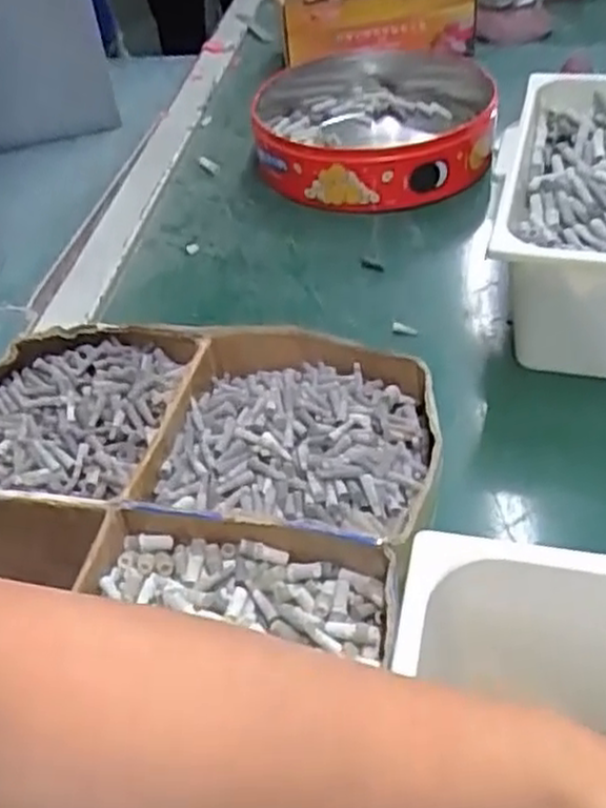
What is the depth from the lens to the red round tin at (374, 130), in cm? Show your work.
Opposite edges: (251, 130), (495, 130)
Physical size across the view ≈ 25.9 cm
Size in the image = 495 − 251 = 244 px
Focal length ≈ 790 px
Depth = focal length × physical size / size in the image = 790 × 25.9 / 244 = 83.9 cm
